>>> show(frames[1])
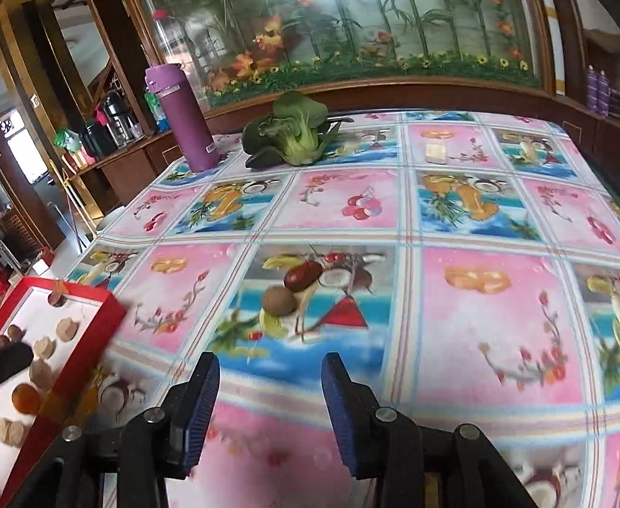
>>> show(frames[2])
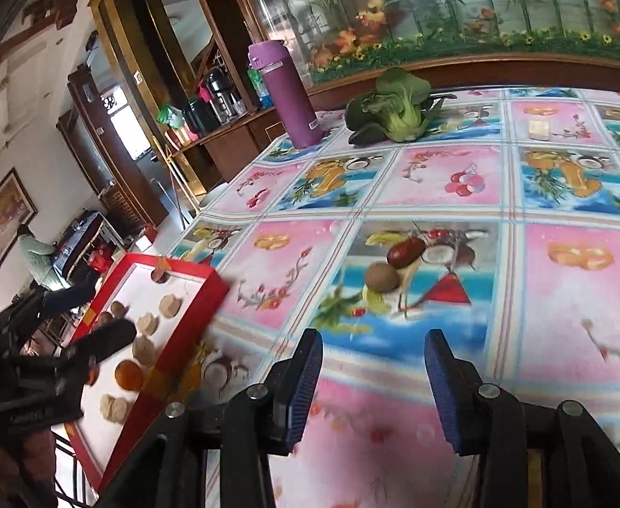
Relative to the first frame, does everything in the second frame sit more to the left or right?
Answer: right
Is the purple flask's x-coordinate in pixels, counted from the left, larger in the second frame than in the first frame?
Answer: yes
